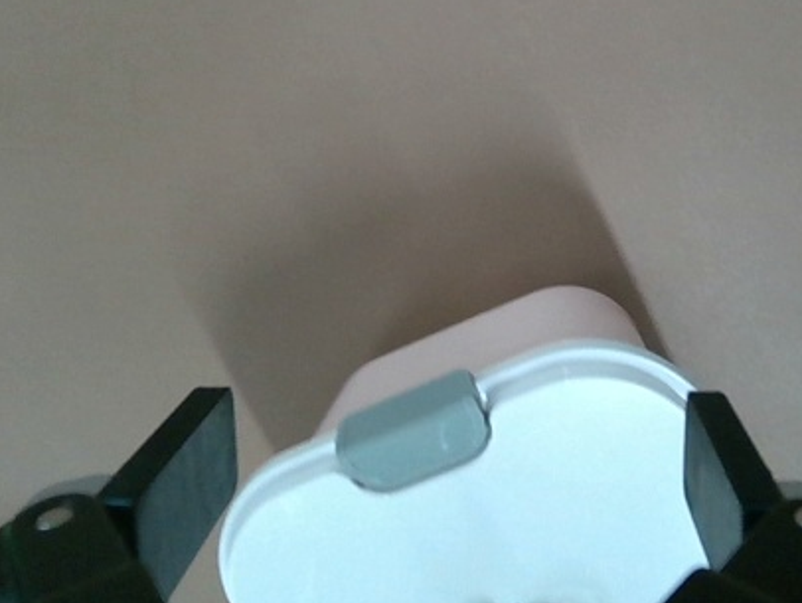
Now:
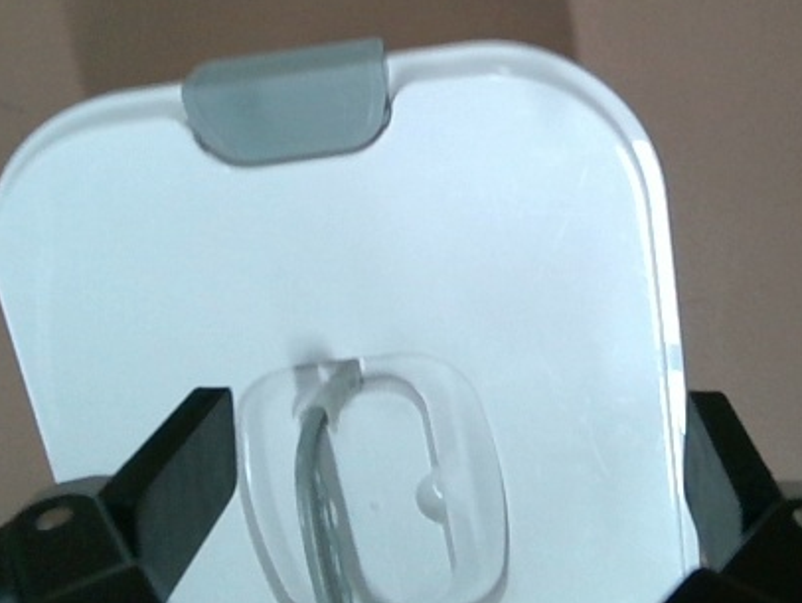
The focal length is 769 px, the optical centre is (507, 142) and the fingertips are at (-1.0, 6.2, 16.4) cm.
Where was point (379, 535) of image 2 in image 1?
out of view
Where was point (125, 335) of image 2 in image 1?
out of view
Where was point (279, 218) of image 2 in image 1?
[430, 519]
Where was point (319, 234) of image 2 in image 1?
[461, 522]
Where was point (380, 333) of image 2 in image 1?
[525, 583]
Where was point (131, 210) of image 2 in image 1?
[322, 541]
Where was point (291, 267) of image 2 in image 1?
[447, 552]
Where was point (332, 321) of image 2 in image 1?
[486, 586]
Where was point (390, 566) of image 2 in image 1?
out of view
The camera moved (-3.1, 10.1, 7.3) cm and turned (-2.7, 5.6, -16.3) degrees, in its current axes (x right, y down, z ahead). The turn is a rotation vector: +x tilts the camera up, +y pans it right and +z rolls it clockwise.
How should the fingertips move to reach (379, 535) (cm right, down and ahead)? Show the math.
Same point in image 1: out of view, so can't triangulate
Depth ≈ 29.4 cm
Right of the camera ≈ -4.9 cm
Down from the camera ≈ 15.2 cm
From the fingertips = (right, down, depth) - fingertips = (-4.9, 15.2, 29.4) - (-1.0, 6.2, 16.4) = (-3.9, 9.0, 13.0) cm
If I closed now, would that point be between the fingertips? no
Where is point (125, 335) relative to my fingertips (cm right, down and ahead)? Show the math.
Same point in image 1: out of view, so can't triangulate
Depth ≈ 26.8 cm
Right of the camera ≈ -13.5 cm
Down from the camera ≈ 6.8 cm
From the fingertips = (right, down, depth) - fingertips = (-13.5, 6.8, 26.8) - (-1.0, 6.2, 16.4) = (-12.5, 0.6, 10.4) cm
If I closed now, would that point be between the fingertips? no
